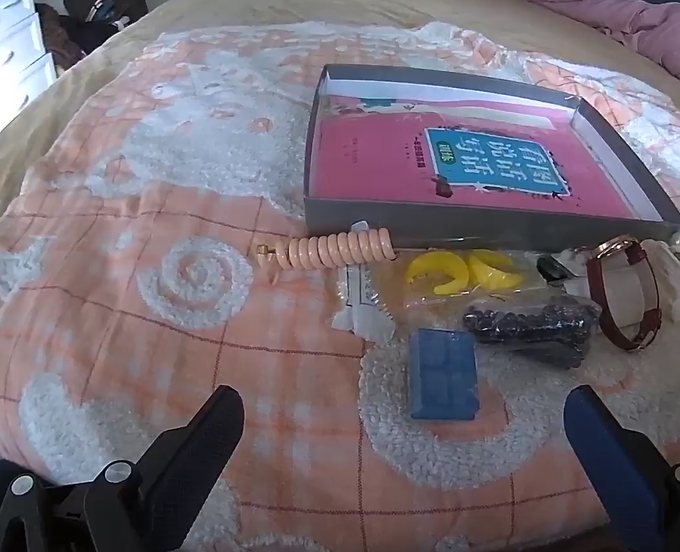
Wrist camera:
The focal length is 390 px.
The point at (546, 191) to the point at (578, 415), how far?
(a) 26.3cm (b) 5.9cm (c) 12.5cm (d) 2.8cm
a
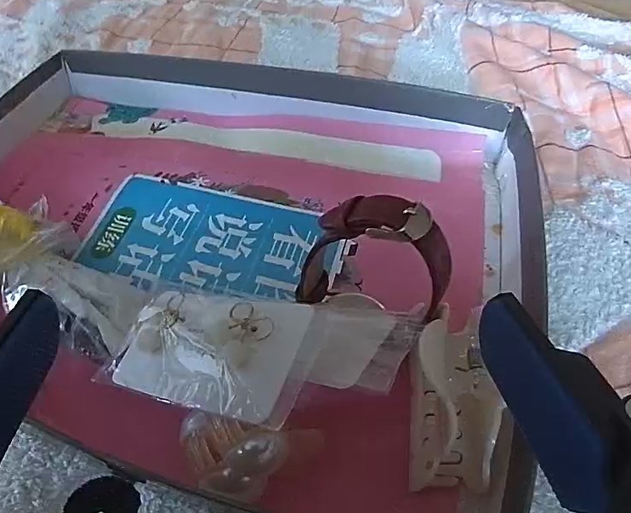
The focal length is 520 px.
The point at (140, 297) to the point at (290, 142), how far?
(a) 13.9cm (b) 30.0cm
a
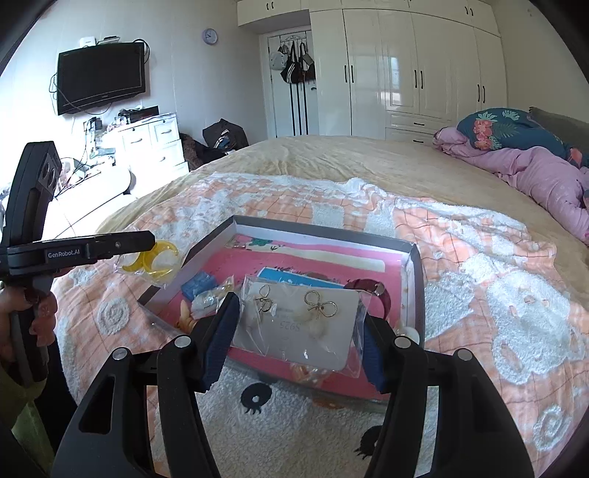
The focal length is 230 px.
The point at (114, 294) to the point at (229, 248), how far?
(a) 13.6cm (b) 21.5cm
b
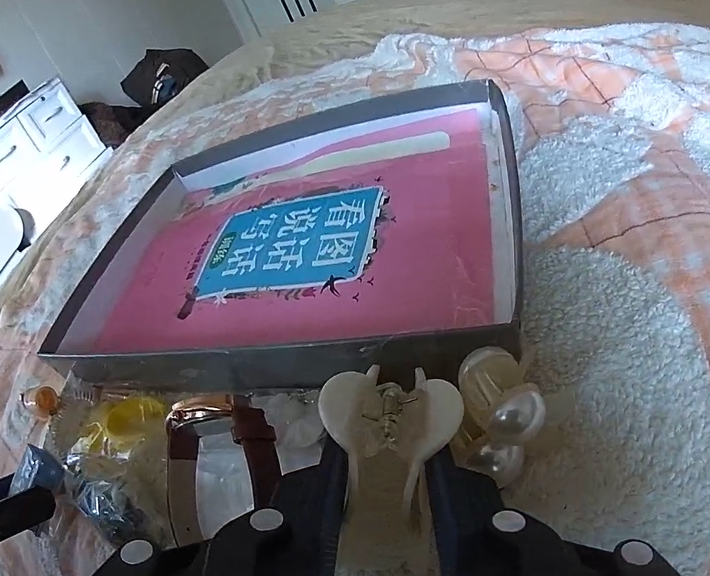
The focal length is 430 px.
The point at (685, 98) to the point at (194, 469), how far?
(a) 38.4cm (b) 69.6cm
a
